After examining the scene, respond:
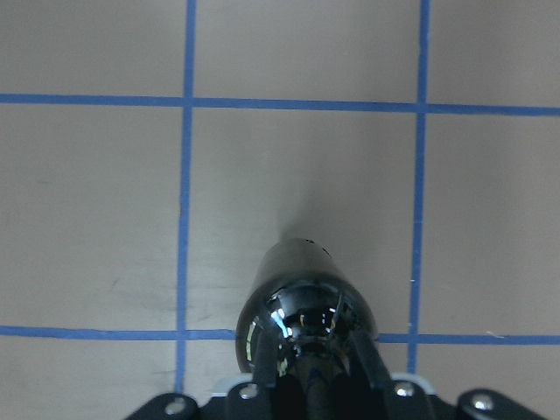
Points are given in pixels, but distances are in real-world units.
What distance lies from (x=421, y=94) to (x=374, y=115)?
2.10 inches

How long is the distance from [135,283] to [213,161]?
15.0 centimetres

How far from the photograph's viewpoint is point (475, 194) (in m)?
0.422

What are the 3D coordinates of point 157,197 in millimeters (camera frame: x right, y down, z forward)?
(-131, -12, 417)

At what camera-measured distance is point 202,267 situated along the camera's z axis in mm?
419

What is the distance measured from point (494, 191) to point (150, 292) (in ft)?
1.226

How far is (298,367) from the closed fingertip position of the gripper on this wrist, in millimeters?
8

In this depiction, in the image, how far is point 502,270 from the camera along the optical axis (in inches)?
16.67

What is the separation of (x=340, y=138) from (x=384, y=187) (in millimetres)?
68

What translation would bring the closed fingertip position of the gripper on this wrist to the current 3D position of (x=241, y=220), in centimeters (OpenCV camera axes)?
(-5.6, -4.7, 25.9)

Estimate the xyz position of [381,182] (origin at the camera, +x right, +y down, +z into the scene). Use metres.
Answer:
(0.102, -0.028, 0.420)

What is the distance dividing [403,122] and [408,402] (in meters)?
0.354

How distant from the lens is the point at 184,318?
1.377 feet

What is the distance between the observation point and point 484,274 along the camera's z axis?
42.3 centimetres

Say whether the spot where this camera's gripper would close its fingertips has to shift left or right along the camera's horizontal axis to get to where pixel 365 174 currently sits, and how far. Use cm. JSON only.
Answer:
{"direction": "right", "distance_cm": 7.3}

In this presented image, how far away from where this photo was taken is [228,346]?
1.382 feet

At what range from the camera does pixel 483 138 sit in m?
0.421

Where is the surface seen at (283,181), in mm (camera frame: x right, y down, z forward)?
(-1, -29, 419)

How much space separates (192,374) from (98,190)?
21.5cm

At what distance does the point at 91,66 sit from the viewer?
415mm

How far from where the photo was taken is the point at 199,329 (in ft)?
1.378

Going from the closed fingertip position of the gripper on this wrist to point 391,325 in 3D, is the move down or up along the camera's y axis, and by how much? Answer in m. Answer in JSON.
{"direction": "down", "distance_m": 0.063}
